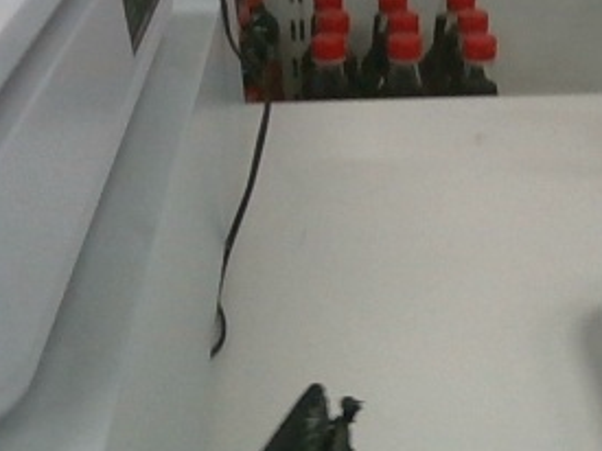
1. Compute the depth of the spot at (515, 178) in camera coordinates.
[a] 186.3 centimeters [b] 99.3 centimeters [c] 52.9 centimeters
c
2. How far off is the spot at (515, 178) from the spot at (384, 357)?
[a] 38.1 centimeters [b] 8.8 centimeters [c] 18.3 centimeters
c
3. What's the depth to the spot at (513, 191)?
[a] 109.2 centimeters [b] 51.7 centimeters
b
